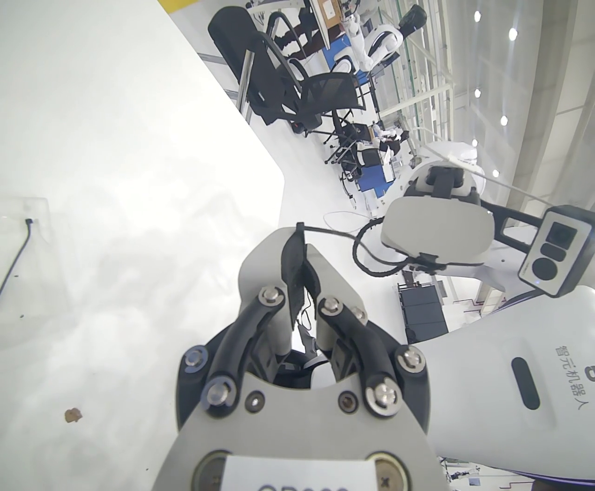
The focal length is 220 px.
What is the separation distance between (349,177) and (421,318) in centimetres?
302.6

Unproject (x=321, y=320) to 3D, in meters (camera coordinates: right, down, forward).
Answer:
(0.007, 0.029, 0.085)

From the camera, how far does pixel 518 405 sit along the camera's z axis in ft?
0.934

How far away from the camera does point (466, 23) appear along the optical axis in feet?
11.967

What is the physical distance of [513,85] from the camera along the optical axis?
3.400m

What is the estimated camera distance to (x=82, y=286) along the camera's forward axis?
19.8cm

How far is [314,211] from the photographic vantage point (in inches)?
103.34

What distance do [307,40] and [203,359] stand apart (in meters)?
2.519

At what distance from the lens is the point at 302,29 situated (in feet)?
5.764

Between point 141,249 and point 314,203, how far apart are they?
252.0 centimetres

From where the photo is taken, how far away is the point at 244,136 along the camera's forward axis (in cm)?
51.2

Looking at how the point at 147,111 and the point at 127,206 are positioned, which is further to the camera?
the point at 147,111

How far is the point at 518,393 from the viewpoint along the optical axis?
290 millimetres

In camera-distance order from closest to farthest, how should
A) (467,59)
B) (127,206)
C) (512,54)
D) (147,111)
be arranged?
(127,206), (147,111), (512,54), (467,59)

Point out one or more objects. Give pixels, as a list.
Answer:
- thin black zip tie [330, 232]
- clear plastic sheet [32, 297]

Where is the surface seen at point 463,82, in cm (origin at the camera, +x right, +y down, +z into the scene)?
(333.0, -340.2, 434.1)

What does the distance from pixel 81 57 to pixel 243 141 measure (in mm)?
302

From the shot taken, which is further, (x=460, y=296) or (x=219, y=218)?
(x=460, y=296)
